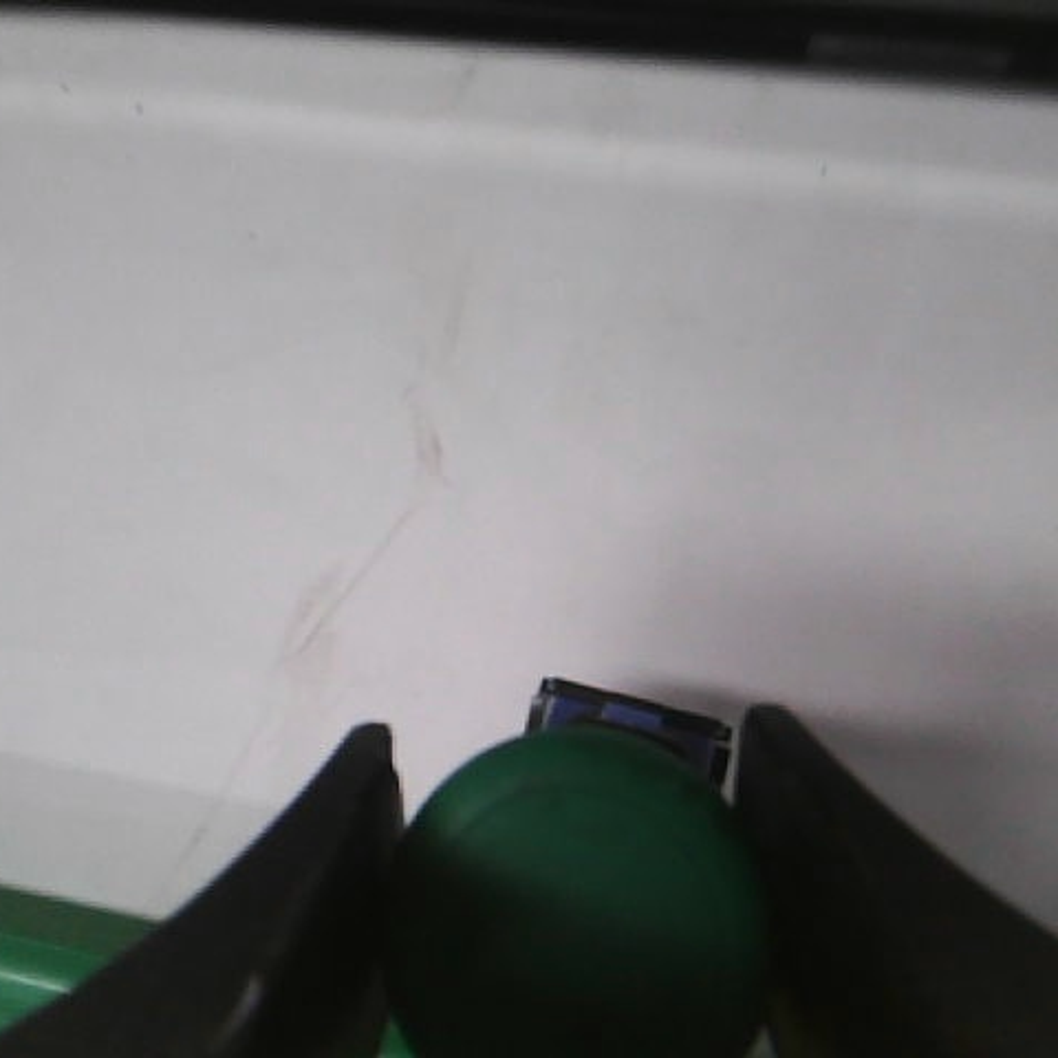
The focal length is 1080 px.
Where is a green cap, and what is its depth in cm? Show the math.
Location: (578, 913)
Opposite edges: (393, 892), (759, 892)
Size in the image = 759 - 393 = 366 px
Actual size ≈ 3.3 cm
Distance from the camera = focal length · actual size / size in the image = 1080 · 3.3 / 366 = 9.7 cm
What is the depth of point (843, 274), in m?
0.217
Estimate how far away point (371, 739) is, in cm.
10.8
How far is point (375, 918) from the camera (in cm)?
9.6
